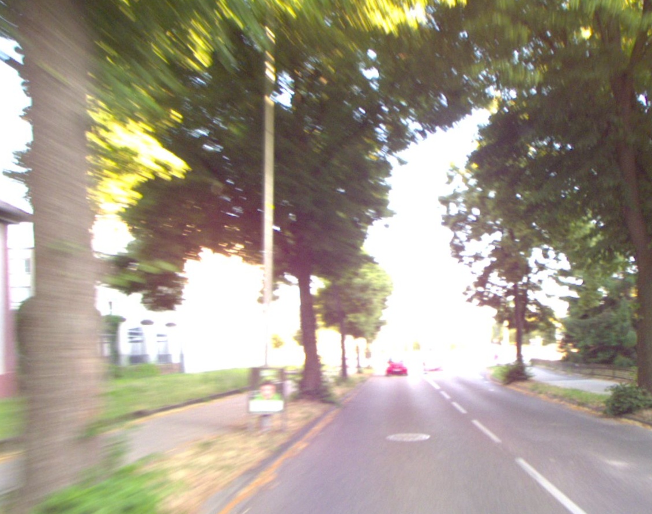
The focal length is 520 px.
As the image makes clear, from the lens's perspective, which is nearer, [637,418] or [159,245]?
[637,418]

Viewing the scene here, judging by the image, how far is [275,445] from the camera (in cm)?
871

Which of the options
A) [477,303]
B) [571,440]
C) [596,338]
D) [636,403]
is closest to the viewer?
[571,440]

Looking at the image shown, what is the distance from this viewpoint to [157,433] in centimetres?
1060

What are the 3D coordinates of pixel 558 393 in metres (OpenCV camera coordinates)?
(8.09, 4.69, 17.09)

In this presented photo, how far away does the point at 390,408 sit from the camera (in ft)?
48.8

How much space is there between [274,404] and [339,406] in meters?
5.74

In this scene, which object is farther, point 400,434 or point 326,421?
point 326,421

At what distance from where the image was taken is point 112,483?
4.18 metres

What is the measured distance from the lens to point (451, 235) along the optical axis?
2454 centimetres

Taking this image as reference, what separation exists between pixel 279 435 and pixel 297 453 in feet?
4.38

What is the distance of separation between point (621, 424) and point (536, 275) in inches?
591

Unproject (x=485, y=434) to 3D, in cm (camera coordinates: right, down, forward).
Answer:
(319, 350, 978)

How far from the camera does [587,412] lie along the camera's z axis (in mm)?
13182

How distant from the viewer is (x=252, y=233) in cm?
1462

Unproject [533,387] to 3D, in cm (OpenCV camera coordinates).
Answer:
(853, 526, 2026)

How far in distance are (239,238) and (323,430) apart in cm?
575

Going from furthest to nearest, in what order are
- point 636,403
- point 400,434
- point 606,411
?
1. point 606,411
2. point 636,403
3. point 400,434

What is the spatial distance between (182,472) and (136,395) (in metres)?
13.0

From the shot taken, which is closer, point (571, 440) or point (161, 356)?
point (571, 440)

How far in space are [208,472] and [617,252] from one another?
10.2m

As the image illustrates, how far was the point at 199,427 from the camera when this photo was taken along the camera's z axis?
11348 millimetres

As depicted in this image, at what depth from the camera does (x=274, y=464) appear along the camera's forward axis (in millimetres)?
7378
